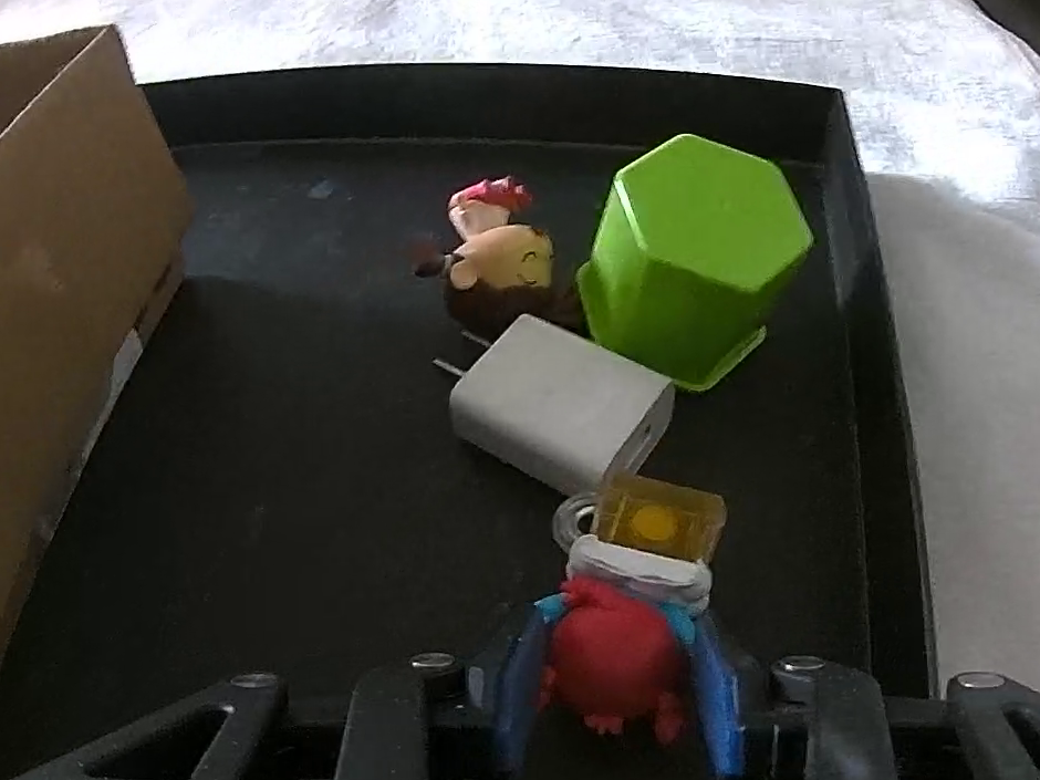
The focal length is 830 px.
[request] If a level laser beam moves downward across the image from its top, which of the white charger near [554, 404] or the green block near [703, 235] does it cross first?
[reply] the green block
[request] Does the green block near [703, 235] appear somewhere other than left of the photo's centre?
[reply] yes
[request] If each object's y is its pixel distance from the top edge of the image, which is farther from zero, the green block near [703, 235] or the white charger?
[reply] the white charger
